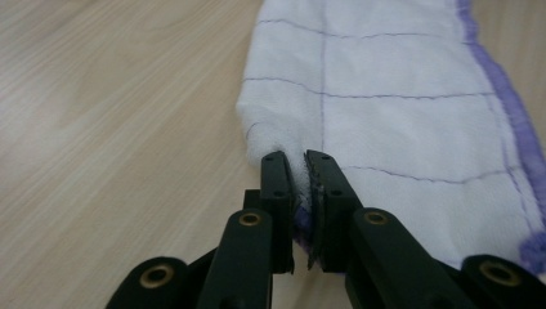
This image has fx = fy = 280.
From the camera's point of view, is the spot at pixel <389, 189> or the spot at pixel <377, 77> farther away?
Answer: the spot at pixel <377, 77>
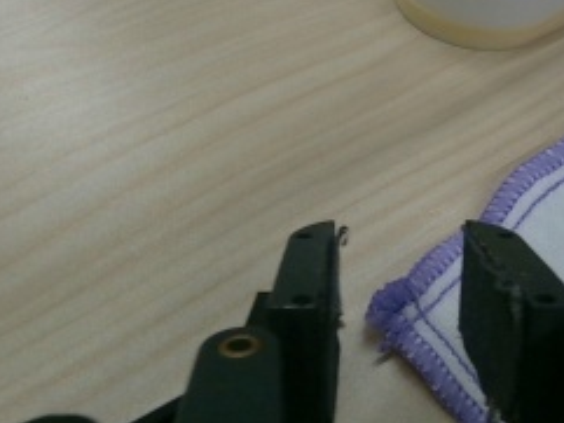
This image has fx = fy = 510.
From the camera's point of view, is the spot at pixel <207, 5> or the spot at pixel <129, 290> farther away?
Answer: the spot at pixel <207, 5>
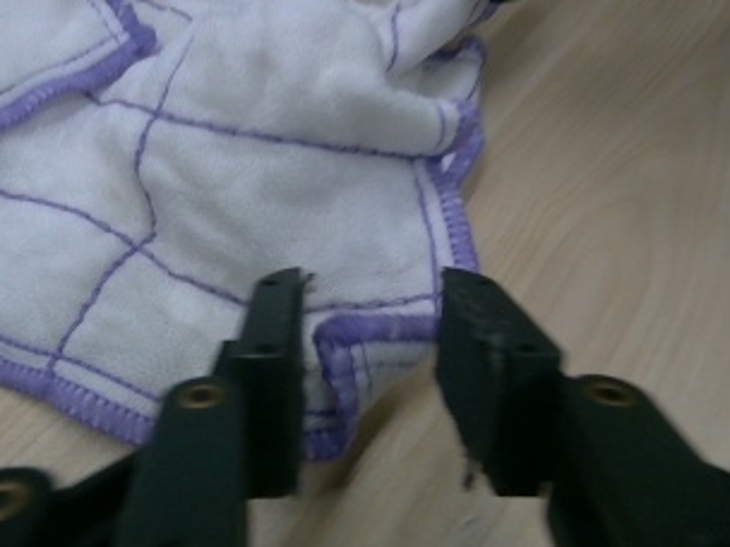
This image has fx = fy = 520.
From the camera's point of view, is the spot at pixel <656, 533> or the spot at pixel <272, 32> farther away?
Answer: the spot at pixel <272, 32>
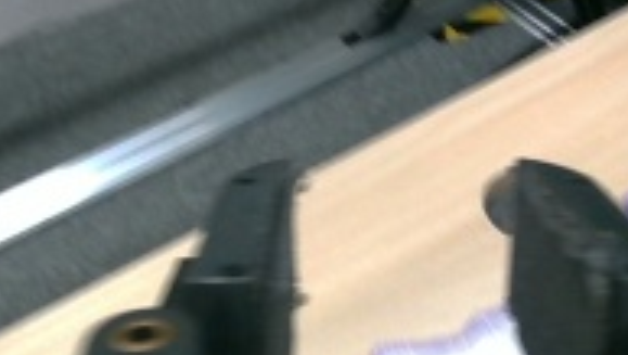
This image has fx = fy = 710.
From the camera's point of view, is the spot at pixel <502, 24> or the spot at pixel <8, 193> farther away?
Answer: the spot at pixel <502, 24>
